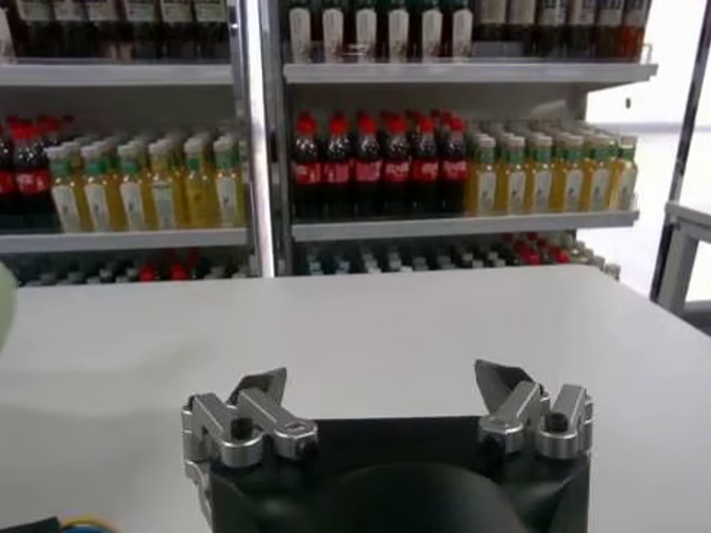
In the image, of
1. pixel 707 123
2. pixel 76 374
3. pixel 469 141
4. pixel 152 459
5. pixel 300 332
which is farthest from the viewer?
pixel 707 123

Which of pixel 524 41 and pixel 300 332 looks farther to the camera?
pixel 524 41

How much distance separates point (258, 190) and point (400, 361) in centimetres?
67.2

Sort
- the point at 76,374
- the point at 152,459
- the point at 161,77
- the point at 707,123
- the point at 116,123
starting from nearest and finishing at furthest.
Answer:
the point at 152,459 → the point at 76,374 → the point at 161,77 → the point at 116,123 → the point at 707,123

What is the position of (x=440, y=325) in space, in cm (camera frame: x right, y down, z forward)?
(8.9, 6.1, 49.1)

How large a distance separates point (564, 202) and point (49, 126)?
1279 millimetres

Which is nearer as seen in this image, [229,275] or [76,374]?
[76,374]

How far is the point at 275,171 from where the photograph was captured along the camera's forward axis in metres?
1.024

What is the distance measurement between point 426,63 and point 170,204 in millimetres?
680

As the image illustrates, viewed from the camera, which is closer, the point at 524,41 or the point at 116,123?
the point at 524,41

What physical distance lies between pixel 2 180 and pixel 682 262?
1.542 m

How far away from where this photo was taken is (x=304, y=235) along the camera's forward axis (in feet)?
3.733

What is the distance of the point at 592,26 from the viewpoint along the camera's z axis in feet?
3.638

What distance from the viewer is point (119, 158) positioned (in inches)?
43.52

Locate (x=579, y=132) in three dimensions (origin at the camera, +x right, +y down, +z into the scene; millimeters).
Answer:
(583, -347, 1207)

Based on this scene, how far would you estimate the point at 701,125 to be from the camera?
5.782ft

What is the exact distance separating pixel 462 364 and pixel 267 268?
2.292 ft

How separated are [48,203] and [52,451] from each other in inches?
38.64

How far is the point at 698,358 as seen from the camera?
1.361 feet

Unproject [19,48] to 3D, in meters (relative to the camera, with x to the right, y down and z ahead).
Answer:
(-0.720, -0.467, 1.036)

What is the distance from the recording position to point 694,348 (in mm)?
432

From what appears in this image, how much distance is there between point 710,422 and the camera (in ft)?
1.084

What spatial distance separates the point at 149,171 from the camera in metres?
1.127
